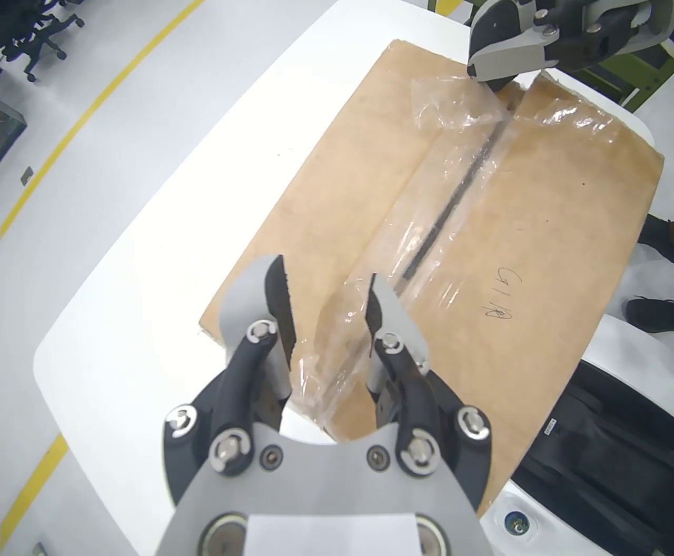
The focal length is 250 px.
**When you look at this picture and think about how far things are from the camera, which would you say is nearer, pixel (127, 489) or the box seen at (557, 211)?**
The box seen at (557, 211).

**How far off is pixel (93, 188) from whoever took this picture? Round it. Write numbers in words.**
One hundred thirty-seven centimetres.

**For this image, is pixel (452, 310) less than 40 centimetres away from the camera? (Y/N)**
Y.

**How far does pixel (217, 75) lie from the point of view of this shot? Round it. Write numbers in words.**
One hundred thirty-seven centimetres.

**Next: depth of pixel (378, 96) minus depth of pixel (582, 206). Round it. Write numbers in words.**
Five centimetres.

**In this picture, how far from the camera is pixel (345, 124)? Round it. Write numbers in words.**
Twenty-one centimetres.

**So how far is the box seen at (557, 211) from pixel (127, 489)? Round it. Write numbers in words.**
Sixty-three centimetres.

